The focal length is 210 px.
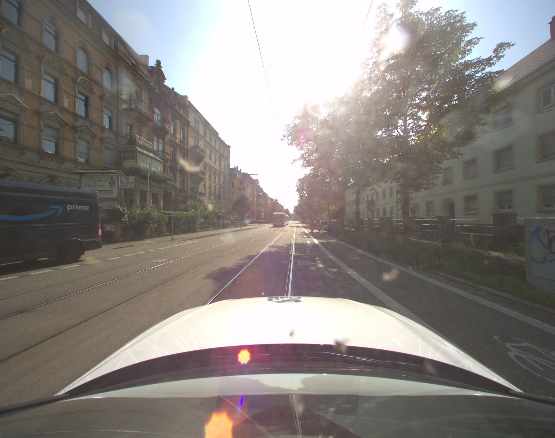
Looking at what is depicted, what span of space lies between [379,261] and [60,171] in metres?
21.8

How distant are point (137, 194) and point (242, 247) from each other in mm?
14918

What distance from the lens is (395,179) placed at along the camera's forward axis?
9845 millimetres

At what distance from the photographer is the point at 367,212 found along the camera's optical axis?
43122 mm

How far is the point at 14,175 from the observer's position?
12.9m

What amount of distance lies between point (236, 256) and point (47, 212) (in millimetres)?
6293

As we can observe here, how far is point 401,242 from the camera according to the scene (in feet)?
29.7

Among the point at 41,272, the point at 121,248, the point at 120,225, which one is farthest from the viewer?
the point at 120,225

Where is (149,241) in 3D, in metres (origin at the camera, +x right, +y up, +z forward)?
(-9.54, -1.67, 15.07)

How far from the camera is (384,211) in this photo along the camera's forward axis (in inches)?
1387

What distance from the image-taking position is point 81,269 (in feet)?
21.0

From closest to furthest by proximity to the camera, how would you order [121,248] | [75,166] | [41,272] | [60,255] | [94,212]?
[41,272]
[60,255]
[94,212]
[121,248]
[75,166]

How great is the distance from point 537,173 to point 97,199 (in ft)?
77.0

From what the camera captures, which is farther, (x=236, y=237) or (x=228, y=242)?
(x=236, y=237)

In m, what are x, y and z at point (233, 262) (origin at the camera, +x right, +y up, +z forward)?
(-1.70, -1.60, 7.47)

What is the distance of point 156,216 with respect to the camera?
655 inches

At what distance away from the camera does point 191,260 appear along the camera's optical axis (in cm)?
791

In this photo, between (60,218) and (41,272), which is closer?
(41,272)

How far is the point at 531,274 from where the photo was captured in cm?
439

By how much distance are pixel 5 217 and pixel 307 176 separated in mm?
30243

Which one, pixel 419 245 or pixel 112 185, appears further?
pixel 112 185

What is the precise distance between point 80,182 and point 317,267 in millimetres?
20517

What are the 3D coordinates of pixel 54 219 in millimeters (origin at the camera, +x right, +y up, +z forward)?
(-7515, -42, 6869)
